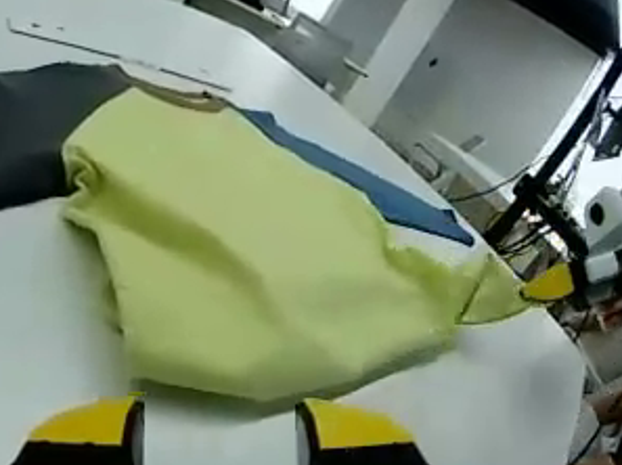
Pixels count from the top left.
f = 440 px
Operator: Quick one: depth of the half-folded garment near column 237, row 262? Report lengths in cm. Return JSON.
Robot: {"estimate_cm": 20.1}
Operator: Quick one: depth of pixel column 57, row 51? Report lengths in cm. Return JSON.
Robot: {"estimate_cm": 33.5}
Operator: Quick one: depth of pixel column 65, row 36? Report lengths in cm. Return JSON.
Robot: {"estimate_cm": 37.1}
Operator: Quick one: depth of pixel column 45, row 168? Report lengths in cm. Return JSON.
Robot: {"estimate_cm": 19.3}
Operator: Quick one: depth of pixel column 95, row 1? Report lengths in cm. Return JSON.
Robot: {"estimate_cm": 55.6}
